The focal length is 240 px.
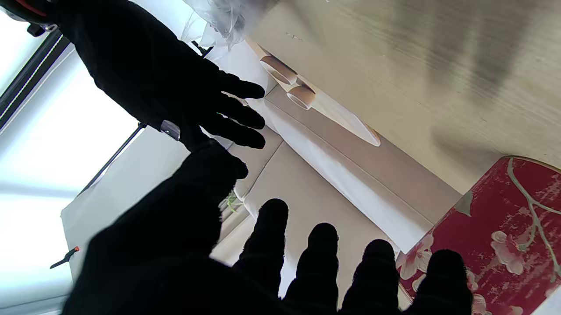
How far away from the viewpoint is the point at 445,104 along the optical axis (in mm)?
237

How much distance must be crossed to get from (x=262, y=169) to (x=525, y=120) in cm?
63.6

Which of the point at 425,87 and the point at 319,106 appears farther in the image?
the point at 319,106

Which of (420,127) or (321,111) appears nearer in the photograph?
(420,127)

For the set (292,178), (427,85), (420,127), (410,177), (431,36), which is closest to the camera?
(431,36)

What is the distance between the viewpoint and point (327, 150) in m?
0.637

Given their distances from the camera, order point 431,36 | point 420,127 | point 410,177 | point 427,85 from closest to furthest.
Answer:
point 431,36
point 427,85
point 420,127
point 410,177

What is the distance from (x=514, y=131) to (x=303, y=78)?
45.3 cm

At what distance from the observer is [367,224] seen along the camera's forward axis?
0.591 meters

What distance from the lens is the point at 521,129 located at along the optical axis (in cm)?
18.5

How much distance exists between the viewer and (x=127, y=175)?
0.946m

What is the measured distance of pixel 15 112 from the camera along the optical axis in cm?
90.0

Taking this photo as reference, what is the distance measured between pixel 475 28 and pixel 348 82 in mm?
233

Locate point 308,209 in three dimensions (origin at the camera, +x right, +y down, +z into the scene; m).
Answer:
(0.059, 0.140, 0.655)

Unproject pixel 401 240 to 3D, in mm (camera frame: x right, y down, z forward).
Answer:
(255, 182, 531)

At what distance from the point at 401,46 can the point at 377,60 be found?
5.0cm

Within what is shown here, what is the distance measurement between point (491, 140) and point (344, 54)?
0.190 meters

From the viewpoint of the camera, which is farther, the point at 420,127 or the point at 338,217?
the point at 338,217

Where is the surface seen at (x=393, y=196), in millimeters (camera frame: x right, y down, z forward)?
(245, 88, 551)

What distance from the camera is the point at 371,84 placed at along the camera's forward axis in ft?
1.066

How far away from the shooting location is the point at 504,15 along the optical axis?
13.0 centimetres

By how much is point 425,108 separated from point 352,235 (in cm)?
40.8

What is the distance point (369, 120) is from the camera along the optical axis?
439 mm
